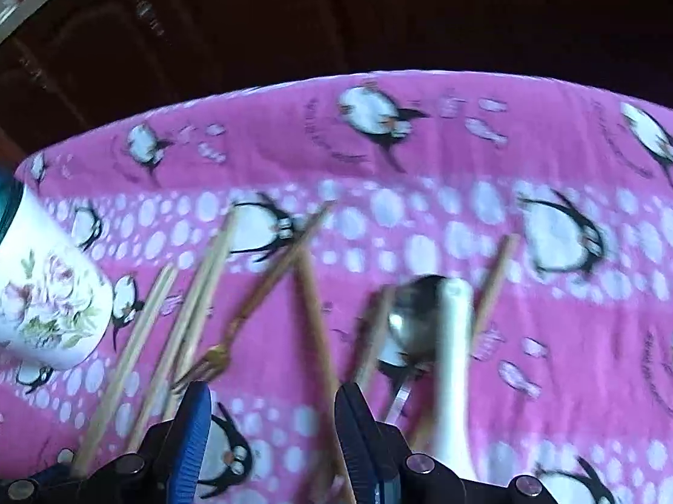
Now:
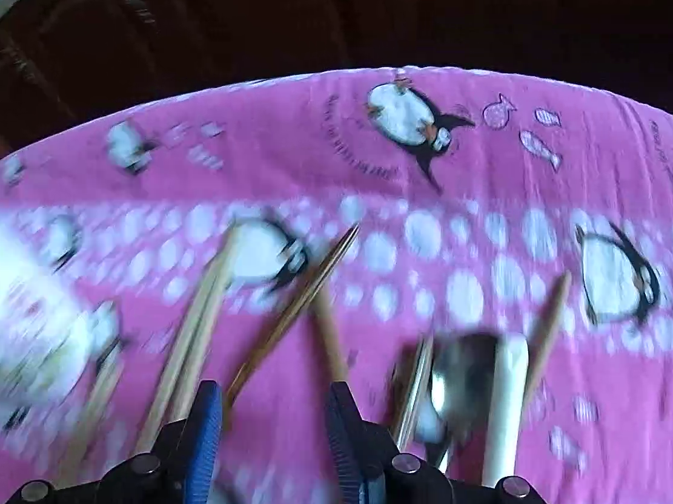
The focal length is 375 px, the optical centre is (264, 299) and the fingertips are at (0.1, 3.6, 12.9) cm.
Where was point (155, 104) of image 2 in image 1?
[167, 109]
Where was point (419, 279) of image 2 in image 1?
[383, 243]
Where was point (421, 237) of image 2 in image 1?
[386, 209]
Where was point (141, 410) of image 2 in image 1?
[153, 361]
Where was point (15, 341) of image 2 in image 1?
[50, 300]
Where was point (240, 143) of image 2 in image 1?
[238, 140]
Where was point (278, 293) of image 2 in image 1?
[269, 258]
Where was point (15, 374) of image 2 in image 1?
[49, 327]
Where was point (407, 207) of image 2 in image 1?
[374, 185]
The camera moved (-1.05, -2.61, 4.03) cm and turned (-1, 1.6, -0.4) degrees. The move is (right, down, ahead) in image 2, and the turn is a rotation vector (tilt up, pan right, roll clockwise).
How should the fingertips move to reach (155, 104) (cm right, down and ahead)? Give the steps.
In image 1: (167, 109)
Lens distortion: too large to triangulate
Depth by eye: about 23.7 cm
Right of the camera: about -7.9 cm
Down from the camera: about -14.2 cm
From the fingertips = (right, down, depth) - fingertips = (-7.9, -14.2, 23.7) - (0.1, 3.6, 12.9) = (-8.0, -17.8, 10.8) cm
If I closed now, would that point be between the fingertips? no
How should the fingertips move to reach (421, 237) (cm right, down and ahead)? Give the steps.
In image 1: (386, 209)
Lens distortion: too large to triangulate
Depth by eye: about 17.0 cm
Right of the camera: about 7.7 cm
Down from the camera: about -3.0 cm
From the fingertips = (right, down, depth) - fingertips = (7.7, -3.0, 17.0) - (0.1, 3.6, 12.9) = (7.6, -6.6, 4.1) cm
If I closed now, would that point be between the fingertips? no
